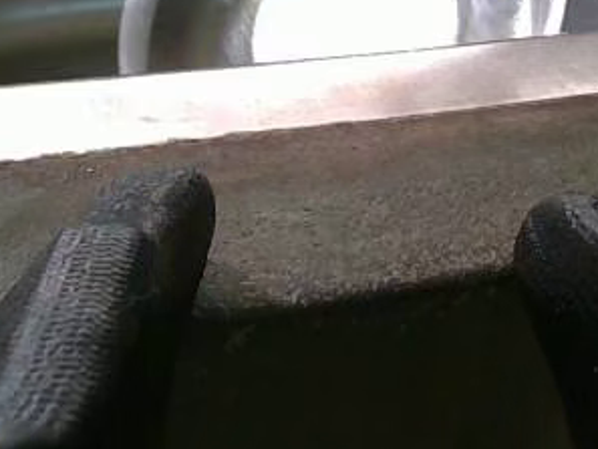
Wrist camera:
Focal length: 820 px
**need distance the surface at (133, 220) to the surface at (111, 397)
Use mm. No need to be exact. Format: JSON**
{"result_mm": 27}

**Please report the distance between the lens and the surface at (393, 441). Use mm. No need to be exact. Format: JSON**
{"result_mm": 135}

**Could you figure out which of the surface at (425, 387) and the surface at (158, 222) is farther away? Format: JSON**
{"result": "surface at (425, 387)"}

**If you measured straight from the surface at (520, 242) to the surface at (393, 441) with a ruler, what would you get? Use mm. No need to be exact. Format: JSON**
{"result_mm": 45}

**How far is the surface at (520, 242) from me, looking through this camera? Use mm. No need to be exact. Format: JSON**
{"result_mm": 106}

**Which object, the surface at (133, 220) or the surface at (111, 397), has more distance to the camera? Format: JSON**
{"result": "surface at (133, 220)"}

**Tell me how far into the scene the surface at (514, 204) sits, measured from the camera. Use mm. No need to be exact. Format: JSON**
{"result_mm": 128}

